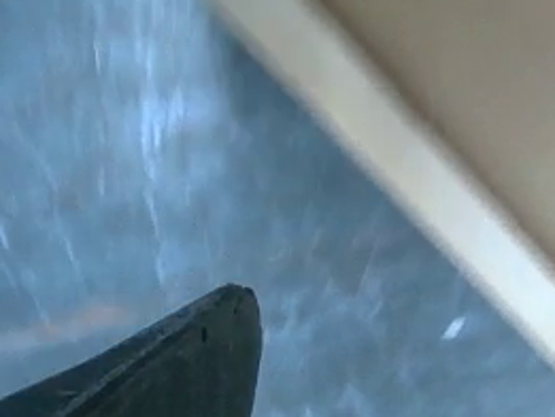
Report the depth value at the surface at <266, 358>.
a: 15.8 cm b: 10.3 cm c: 24.3 cm
Answer:
c
Judge whether the surface at <211, 271> lies more than 10 cm away from the camera.
a: Yes b: No
Answer:
a
Is the surface at <37, 401> further back in the scene than the surface at <109, 103>?
a: Yes b: No
Answer:
b
What's the z-distance of the surface at <211, 330> from the camera?
a: 20.4 cm b: 31.1 cm c: 13.4 cm d: 8.8 cm
Answer:
c
What's the camera's distance to the surface at <307, 241>?
a: 43.3 cm b: 22.8 cm
Answer:
b
Measure the surface at <113, 292> to the surface at <109, 103>, straight line.
a: 8.5 cm b: 4.7 cm c: 2.6 cm
Answer:
b
Estimate the distance between the camera and the surface at <113, 292>.
a: 23.7 cm b: 49.7 cm
Answer:
a
How far would I have to move to get from the surface at <37, 401> to the surface at <266, 358> in a straight line?
a: 51.4 cm b: 26.7 cm c: 7.2 cm d: 13.8 cm
Answer:
d
